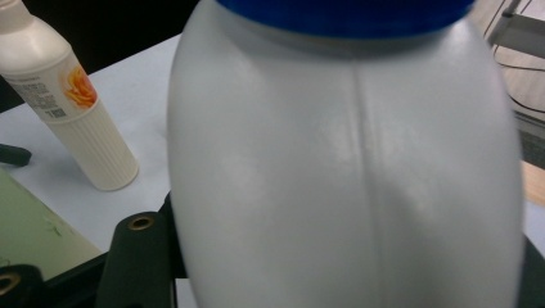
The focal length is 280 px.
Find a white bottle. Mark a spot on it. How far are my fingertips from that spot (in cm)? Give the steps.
Where the fingertips would meet: pixel (294, 169), depth ≈ 11.2 cm
White bottle: pixel (43, 71), depth ≈ 21.8 cm
Forward = object depth − fingertip depth = 21.8 − 11.2 = 10.6 cm
Right of the fingertips ≈ -18.9 cm
Down from the fingertips ≈ -7.2 cm
Straight-line distance = √(forward² + right² + down²) = √(10.6² + (-18.9)² + (-7.2)²) = 22.8 cm
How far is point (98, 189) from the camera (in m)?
0.34
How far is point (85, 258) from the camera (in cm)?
20.5
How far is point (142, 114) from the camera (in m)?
0.43
